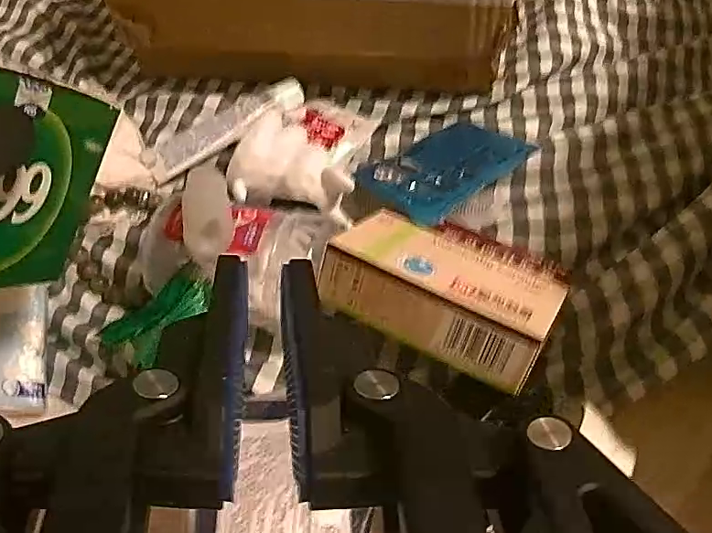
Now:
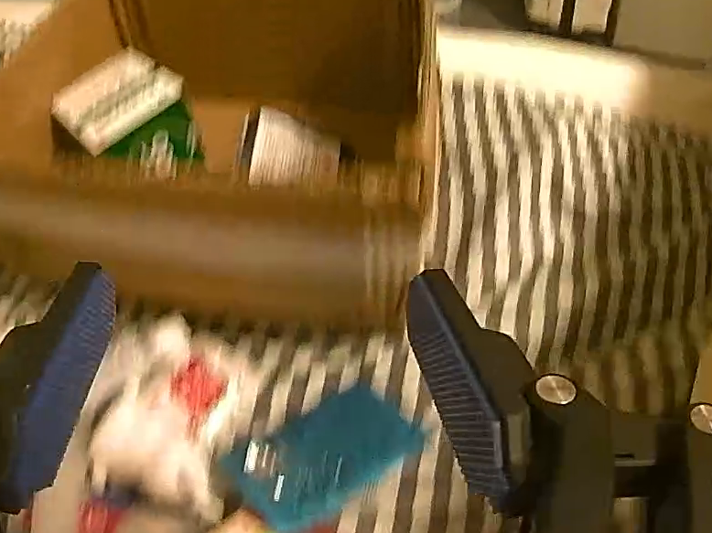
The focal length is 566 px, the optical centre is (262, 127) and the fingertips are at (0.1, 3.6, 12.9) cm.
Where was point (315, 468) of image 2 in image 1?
[441, 171]
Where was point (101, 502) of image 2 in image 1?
[247, 207]
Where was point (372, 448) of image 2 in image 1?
[489, 154]
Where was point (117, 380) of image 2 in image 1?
[244, 126]
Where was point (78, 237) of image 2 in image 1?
out of view
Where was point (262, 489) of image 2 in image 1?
[396, 190]
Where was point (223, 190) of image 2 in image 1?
out of view
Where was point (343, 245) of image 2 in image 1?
out of view
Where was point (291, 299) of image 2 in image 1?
[398, 46]
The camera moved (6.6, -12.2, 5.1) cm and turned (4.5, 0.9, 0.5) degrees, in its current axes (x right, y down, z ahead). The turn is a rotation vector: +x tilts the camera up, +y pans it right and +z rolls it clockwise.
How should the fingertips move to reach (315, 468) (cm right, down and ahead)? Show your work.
Match in image 1: (441, 171)
Lens distortion: too large to triangulate
Depth ≈ 24.1 cm
Right of the camera ≈ 2.6 cm
Down from the camera ≈ 16.7 cm
Offset = (right, down, depth) - fingertips = (2.6, 16.7, 24.1) - (0.1, 3.6, 12.9) = (2.5, 13.1, 11.2) cm
Is that point where the fingertips would close? no
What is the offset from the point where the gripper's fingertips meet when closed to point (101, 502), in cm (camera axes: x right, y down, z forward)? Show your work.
Match in image 1: (247, 207)
Lens distortion: too large to triangulate
Depth ≈ 22.1 cm
Right of the camera ≈ -7.8 cm
Down from the camera ≈ 18.1 cm
Offset = (right, down, depth) - fingertips = (-7.8, 18.1, 22.1) - (0.1, 3.6, 12.9) = (-7.9, 14.5, 9.2) cm
Is that point where the fingertips would close? no
